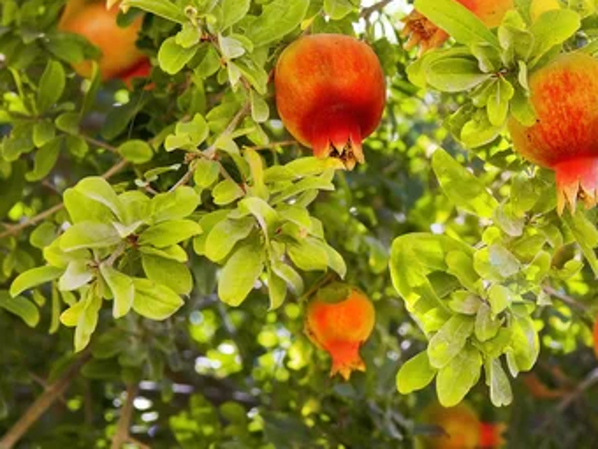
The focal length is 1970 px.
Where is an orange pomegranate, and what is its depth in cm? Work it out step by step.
Pixel: (574, 124)
Edges: (561, 212), (581, 53)
Span in pixels = √((581 - 561)² + (212 - 53)²) = 160 px
Real span ≈ 10.2 cm
Distance from the camera = focal length · real span / span in pixels = 1970 · 10.2 / 160 = 125.6 cm
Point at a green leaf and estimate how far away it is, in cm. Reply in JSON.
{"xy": [456, 20], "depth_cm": 124.8}
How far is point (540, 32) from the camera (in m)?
1.245
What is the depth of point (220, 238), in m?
1.263
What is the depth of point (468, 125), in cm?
128.7
